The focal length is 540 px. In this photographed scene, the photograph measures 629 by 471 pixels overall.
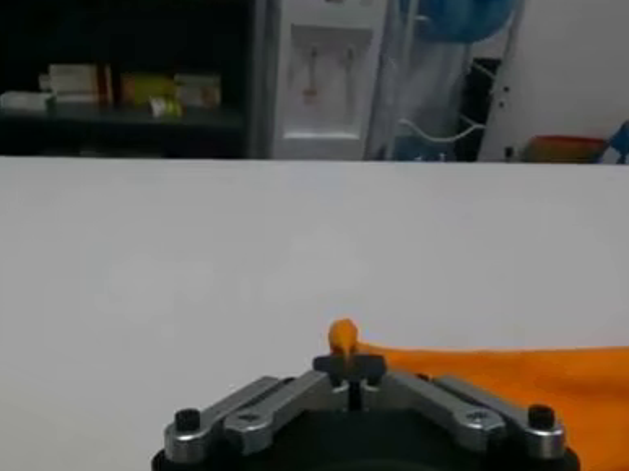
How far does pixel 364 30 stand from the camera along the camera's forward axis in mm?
1494

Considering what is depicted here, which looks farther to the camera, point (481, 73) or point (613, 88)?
point (613, 88)

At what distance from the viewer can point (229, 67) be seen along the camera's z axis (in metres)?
1.805

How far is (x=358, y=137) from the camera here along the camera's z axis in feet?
5.458

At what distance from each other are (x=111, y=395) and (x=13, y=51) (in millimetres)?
1739

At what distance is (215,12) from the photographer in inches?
67.77

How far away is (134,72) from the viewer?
68.62 inches

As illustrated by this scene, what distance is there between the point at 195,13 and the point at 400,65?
68.1cm

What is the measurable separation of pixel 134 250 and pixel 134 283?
0.140ft

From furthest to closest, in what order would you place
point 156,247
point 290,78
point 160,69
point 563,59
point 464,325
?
1. point 563,59
2. point 160,69
3. point 290,78
4. point 156,247
5. point 464,325

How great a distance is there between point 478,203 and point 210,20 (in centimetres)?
144.2

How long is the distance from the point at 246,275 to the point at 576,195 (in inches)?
16.15

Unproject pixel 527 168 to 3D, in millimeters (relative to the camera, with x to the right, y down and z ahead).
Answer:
(268, -85, 667)

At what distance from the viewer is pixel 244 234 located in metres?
0.468

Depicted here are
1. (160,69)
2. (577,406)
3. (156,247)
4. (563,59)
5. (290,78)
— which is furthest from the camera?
(563,59)

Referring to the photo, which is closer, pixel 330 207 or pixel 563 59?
pixel 330 207

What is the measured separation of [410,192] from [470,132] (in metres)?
1.374

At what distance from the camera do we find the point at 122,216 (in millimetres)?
473

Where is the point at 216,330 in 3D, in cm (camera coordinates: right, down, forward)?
(-6.6, 6.4, 36.2)

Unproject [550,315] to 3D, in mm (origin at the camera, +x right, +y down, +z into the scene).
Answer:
(184, 63, 413)

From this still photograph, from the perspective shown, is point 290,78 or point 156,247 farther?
point 290,78

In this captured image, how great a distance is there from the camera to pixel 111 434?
28.6cm

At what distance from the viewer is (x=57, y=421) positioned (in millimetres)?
289
